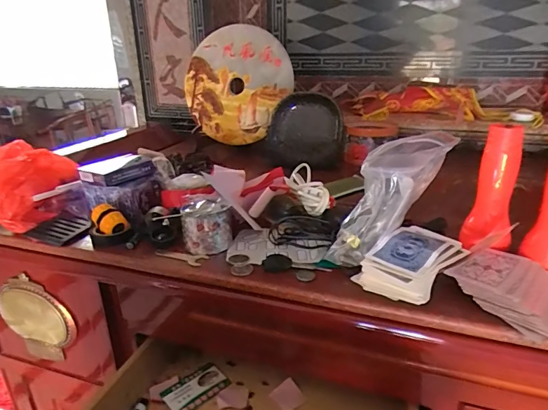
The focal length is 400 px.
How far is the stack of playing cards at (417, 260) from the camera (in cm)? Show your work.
Edge pixels: (351, 279), (469, 251)
Real span ≈ 12.5 cm
Span in pixels = sqrt((469 - 351)^2 + (279 - 251)^2) = 121 px
Distance from the camera = focal length * real span / span in pixels = 400 * 12.5 / 121 = 41.3 cm
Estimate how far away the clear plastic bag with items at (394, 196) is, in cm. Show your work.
Edge pixels: (429, 132), (334, 264)
Real span ≈ 16.8 cm
Span in pixels = sqrt((429 - 334)^2 + (264 - 132)^2) = 163 px
Distance from the camera = focal length * real span / span in pixels = 400 * 16.8 / 163 = 41.2 cm
